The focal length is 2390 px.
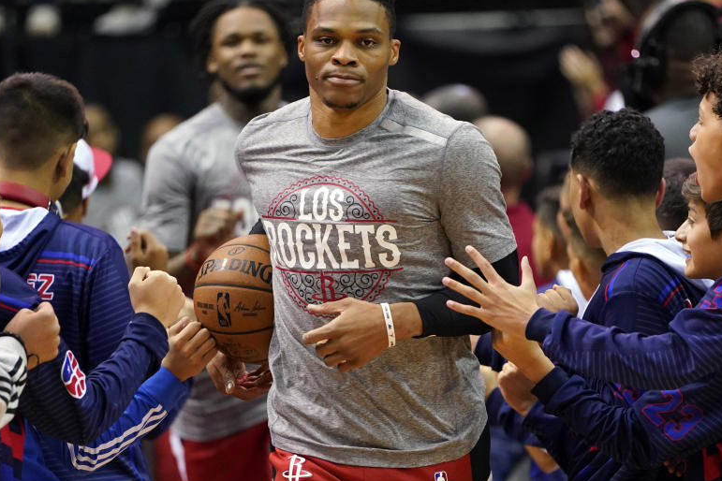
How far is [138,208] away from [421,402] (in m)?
10.0

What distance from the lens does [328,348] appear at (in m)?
6.85

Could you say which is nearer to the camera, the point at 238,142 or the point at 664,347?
the point at 664,347

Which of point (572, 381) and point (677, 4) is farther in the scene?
point (677, 4)

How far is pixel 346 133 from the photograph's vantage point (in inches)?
294

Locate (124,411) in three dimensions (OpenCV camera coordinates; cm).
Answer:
(-67, 48, 674)

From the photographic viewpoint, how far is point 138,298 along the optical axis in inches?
273

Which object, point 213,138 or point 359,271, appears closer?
point 359,271

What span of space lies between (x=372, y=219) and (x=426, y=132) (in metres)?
0.35

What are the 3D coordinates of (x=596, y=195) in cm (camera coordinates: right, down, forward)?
(75, -14, 759)

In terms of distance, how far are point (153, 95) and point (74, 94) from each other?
39.9 ft

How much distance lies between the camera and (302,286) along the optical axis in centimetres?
728

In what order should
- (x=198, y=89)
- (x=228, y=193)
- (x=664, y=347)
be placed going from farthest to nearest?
(x=198, y=89)
(x=228, y=193)
(x=664, y=347)

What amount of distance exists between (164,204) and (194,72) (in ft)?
29.3

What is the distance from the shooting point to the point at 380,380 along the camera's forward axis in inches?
284

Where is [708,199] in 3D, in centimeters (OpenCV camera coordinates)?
(98, -11, 671)

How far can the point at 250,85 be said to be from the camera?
36.0ft

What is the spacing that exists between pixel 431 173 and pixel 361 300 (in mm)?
435

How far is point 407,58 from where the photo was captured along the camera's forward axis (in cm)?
1998

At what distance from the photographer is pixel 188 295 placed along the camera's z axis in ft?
35.9

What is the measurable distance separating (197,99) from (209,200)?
908cm

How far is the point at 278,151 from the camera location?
7.68m

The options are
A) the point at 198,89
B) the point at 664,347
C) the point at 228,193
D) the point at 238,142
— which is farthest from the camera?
the point at 198,89
